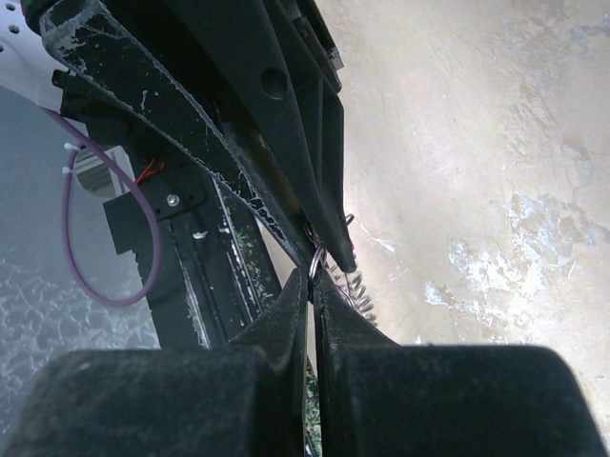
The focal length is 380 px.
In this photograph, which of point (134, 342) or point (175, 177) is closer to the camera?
point (134, 342)

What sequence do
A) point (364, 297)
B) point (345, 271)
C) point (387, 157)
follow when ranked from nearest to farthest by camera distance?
point (345, 271)
point (364, 297)
point (387, 157)

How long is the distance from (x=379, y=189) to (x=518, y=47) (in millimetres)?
237

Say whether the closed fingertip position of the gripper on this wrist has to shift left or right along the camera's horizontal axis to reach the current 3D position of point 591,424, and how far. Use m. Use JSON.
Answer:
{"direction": "right", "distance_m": 0.024}

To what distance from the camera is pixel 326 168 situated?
16.5cm

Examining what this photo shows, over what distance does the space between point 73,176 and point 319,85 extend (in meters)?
0.41

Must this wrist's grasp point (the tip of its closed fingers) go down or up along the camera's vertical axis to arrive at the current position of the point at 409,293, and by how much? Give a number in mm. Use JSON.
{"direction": "down", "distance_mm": 46}

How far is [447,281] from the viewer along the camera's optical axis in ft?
1.25

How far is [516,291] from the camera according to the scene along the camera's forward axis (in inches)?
14.70

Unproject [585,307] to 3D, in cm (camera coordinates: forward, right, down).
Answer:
(36.3, 27.0, 7.3)

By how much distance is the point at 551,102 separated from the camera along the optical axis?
411 mm

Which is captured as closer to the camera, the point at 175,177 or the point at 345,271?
the point at 345,271

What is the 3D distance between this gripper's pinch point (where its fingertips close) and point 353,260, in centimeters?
2.0

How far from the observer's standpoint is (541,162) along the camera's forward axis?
398 millimetres

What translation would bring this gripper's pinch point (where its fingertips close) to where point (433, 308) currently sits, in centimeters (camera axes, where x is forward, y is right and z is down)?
(22.9, 12.5, 6.1)

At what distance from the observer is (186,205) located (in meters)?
0.42

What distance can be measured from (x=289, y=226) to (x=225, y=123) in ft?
0.14

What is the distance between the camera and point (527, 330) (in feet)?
1.20

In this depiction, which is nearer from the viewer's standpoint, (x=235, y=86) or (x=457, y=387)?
(x=457, y=387)

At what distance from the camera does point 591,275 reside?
14.53 inches

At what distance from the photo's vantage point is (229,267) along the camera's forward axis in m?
0.41

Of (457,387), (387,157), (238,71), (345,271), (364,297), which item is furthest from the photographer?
(387,157)

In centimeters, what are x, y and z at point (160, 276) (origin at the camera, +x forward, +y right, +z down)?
(40.9, -16.5, 4.7)

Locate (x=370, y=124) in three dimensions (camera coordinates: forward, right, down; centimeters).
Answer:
(42.7, 6.7, -12.5)

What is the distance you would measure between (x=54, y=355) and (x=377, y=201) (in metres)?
0.39

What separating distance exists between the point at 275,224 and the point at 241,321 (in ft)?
0.90

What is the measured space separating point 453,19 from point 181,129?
17.61 inches
